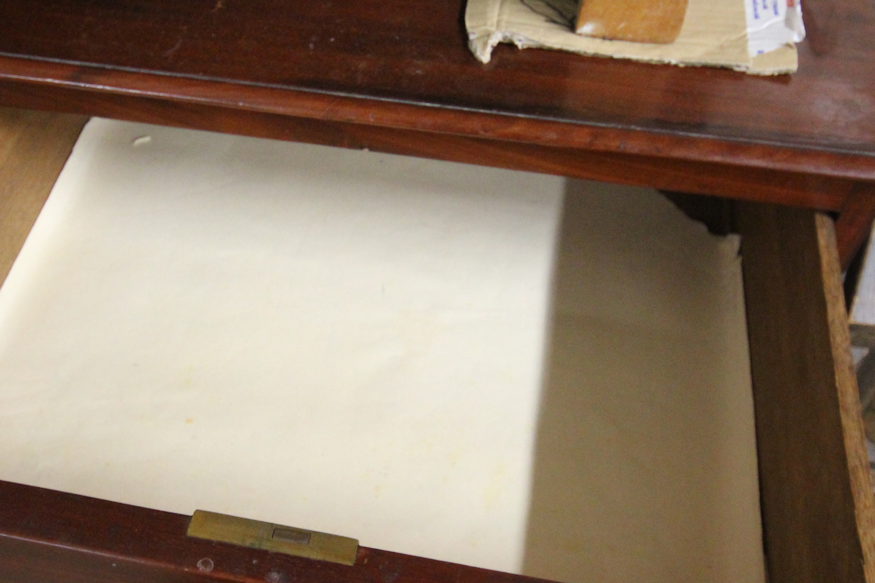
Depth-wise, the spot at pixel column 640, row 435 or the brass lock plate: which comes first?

brass lock plate

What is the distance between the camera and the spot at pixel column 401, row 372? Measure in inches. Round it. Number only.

25

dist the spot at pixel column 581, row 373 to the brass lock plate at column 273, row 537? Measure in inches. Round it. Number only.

9

